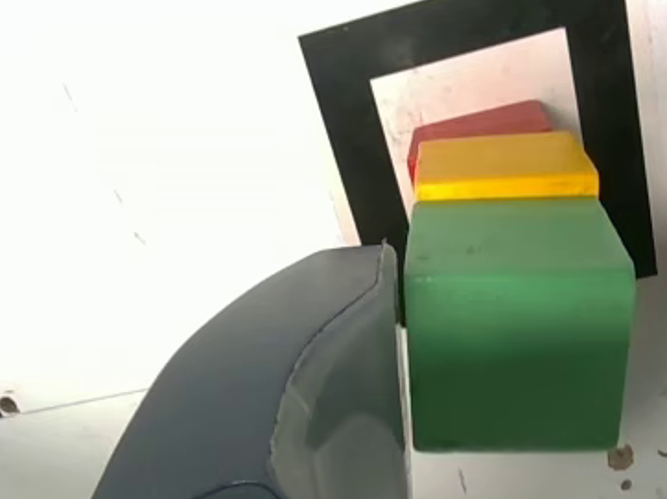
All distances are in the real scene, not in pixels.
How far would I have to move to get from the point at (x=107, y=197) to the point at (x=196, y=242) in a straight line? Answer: 3 cm
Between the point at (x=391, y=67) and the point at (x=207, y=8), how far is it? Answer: 6 cm
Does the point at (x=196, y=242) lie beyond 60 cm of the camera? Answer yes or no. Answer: no
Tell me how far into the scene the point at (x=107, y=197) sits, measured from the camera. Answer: 26 cm
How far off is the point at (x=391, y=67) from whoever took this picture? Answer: 23 cm
